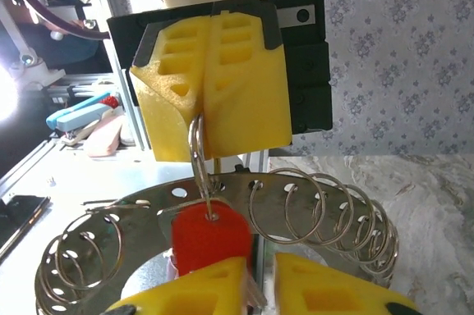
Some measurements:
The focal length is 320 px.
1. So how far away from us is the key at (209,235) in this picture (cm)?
10.3
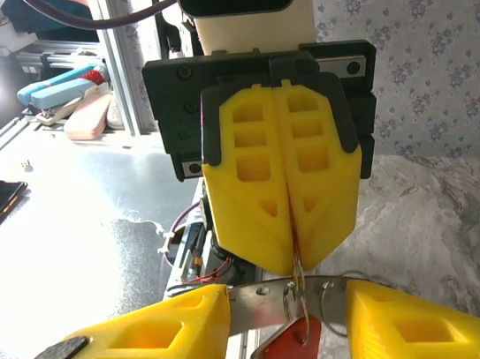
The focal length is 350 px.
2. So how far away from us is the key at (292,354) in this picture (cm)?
10.9
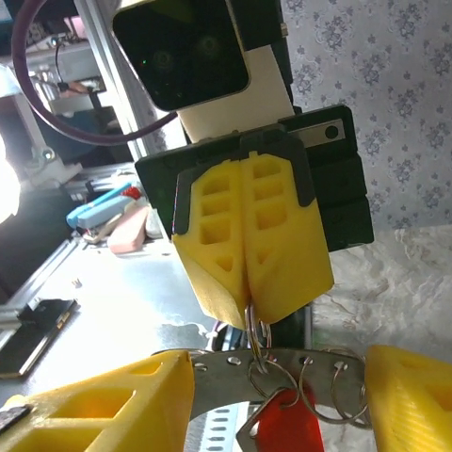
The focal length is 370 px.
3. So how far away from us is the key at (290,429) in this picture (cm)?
12.0
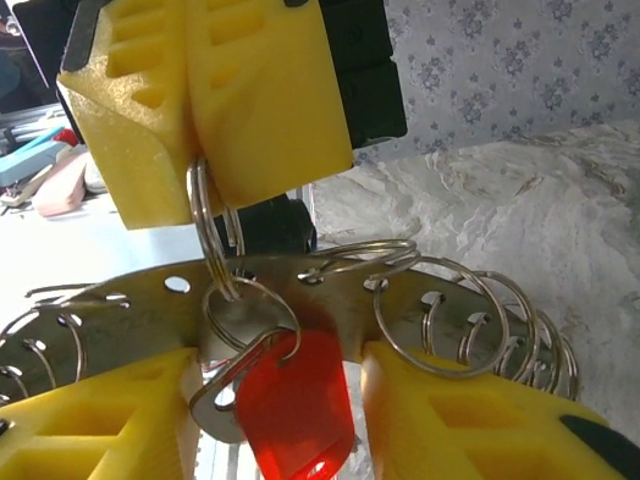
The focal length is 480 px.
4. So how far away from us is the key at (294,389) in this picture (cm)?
8.8
